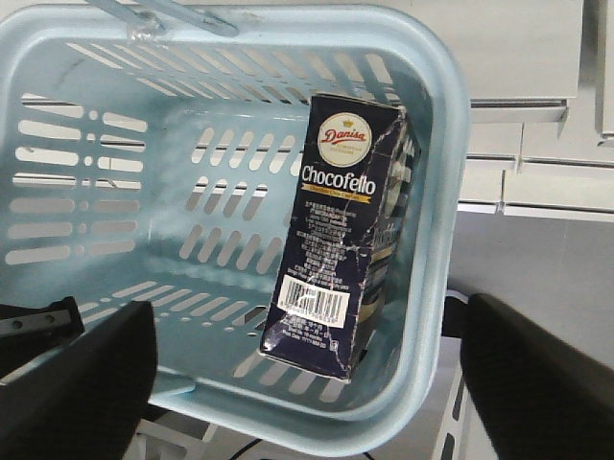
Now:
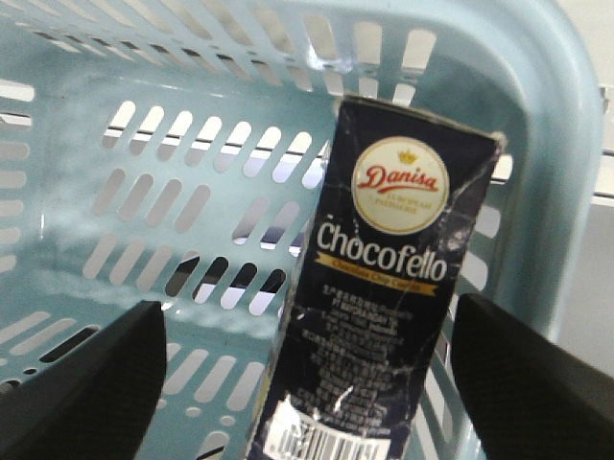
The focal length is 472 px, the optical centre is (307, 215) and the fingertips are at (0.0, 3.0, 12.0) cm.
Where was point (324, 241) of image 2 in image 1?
[305, 176]
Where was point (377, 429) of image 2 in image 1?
[340, 285]
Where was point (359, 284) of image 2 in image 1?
[323, 197]
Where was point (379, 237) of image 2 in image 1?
[333, 169]
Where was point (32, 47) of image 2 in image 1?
[146, 95]
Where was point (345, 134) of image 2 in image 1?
[314, 114]
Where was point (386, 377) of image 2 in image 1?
[342, 251]
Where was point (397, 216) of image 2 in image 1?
[343, 156]
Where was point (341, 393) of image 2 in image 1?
[316, 263]
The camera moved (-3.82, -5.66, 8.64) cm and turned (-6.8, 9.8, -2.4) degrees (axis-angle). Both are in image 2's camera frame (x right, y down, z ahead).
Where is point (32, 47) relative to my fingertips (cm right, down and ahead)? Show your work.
Same point in image 1: (146, 95)
Lens distortion: small
Without the rotation = (146, 95) rotated by (6.8, -9.8, 2.4) degrees = (47, 11)
Shift in y = 11 - 47 = -36 px
Pixels from centre = 11 - 215 = -204 px
Depth = (focal length * move down - pixels from centre * move ahead) / shift = (472 * (-5.66) - (-204) * 8.64) / (-36) = (-2671.52 - (-1762.56)) / (-36) = -908.96 / (-36) = 25.2 cm
Right of the camera ≈ -14.5 cm
Down from the camera ≈ -8.9 cm
Offset = (right, down, depth) - fingertips = (-14.5, -8.9, 25.2) - (0.0, 3.0, 12.0) = (-14.5, -11.9, 13.2) cm
Would the fingertips close on that exact spot? no
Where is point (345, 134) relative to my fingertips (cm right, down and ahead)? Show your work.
Same point in image 1: (314, 114)
Lens distortion: small
Without the rotation = (314, 114) rotated by (6.8, -9.8, 2.4) degrees = (237, 51)
Shift in x = 237 - 345 = -108 px
Pixels from centre = 237 - 307 = -70 px
Depth = (focal length * move right - pixels from centre * move ahead) / shift = (472 * (-3.82) - (-70) * 8.64) / (-108) = (-1803.04 - (-604.8)) / (-108) = -1198.24 / (-108) = 11.1 cm
Right of the camera = (x - centre x) * depth / focal length = (345 - 307) * 11.1 / 472 = 0.9 cm
Down from the camera = (y - centre y) * depth / focal length = (134 - 215) * 11.1 / 472 = -1.9 cm
Offset = (right, down, depth) - fingertips = (0.9, -1.9, 11.1) - (0.0, 3.0, 12.0) = (0.9, -4.9, -0.9) cm
Would the fingertips close on that exact spot? no
